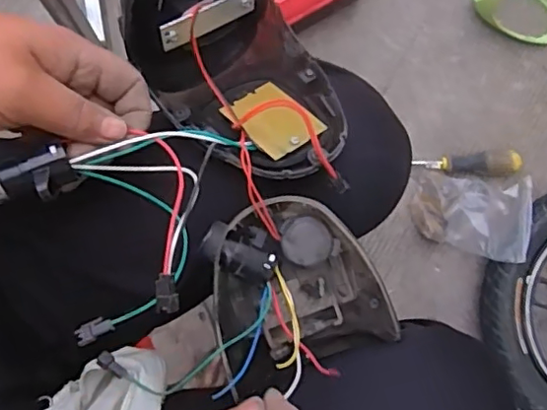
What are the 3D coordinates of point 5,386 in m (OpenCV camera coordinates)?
(-0.145, 0.098, 0.320)

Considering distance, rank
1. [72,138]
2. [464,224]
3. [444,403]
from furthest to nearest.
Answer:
[464,224]
[444,403]
[72,138]

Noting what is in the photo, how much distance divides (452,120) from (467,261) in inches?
8.45

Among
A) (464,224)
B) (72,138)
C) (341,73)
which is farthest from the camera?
(464,224)

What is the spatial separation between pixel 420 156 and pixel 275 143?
22.03 inches

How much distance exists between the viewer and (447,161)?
830 mm

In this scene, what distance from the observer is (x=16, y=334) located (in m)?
0.343

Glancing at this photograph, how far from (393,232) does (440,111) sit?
207 mm

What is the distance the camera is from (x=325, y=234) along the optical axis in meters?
0.352

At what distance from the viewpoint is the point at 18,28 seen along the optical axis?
28.6 cm

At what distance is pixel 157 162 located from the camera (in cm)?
33.0

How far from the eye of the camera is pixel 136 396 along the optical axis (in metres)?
0.368

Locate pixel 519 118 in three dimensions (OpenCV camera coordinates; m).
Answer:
(0.374, -0.131, 0.862)

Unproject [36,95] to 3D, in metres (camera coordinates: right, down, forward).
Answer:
(-0.113, -0.052, 0.281)

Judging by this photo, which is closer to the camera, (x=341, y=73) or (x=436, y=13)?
(x=341, y=73)

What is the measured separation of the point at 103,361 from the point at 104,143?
0.140 metres

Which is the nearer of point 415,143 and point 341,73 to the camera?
point 341,73

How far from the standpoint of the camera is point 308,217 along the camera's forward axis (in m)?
0.351

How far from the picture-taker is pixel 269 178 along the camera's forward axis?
33.6 cm

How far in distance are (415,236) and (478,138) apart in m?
0.186

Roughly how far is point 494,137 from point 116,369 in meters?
0.690

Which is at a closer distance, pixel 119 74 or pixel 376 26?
pixel 119 74

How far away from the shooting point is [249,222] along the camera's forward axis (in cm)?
34.9
